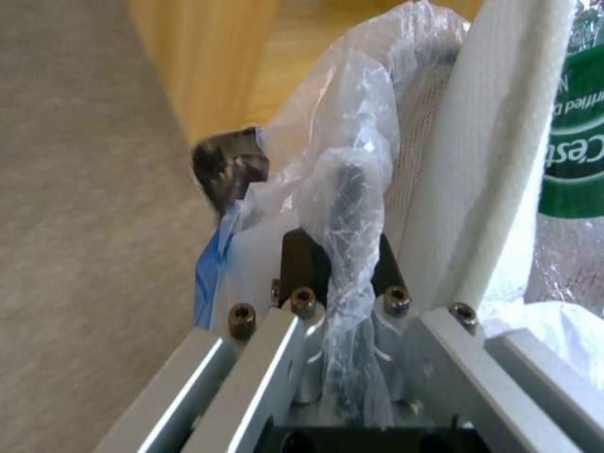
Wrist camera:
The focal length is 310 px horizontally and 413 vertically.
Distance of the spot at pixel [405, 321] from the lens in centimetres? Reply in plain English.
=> Estimated at 9.5 centimetres.
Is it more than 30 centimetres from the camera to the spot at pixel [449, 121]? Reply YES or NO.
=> NO
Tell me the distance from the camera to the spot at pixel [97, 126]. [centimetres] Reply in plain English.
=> 46.8 centimetres.
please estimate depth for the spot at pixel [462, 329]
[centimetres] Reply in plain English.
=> That's 8.2 centimetres.
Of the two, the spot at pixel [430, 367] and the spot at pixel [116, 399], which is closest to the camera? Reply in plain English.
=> It looks like the spot at pixel [430, 367] is nearer.
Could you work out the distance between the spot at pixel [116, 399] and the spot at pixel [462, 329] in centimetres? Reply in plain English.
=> It's about 38.7 centimetres.
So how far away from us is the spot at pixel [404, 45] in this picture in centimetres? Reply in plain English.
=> Roughly 14.0 centimetres from the viewpoint.
